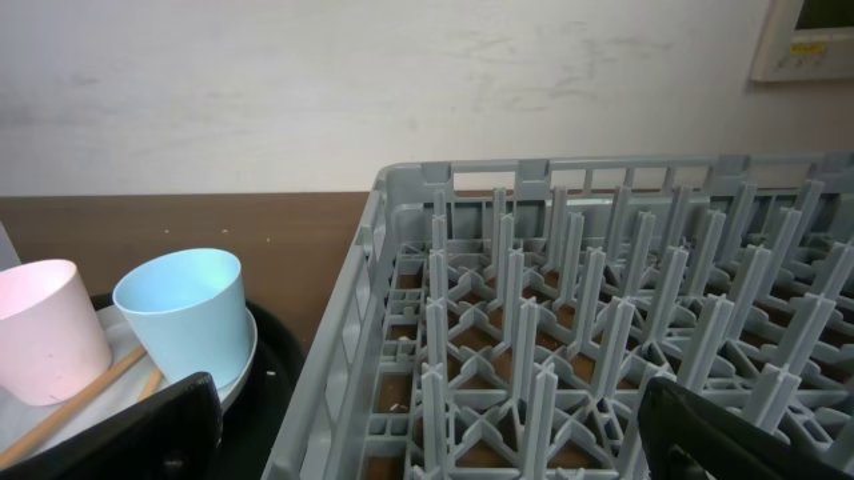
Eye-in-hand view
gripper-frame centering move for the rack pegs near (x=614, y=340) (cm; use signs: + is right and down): [+11.5, +9.4]
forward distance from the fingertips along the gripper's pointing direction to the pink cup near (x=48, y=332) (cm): 15.4
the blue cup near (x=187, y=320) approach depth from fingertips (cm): 14.5
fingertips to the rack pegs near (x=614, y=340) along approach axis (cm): 14.1
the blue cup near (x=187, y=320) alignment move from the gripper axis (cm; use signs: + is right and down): [-14.5, +8.4]
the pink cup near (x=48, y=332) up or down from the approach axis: down
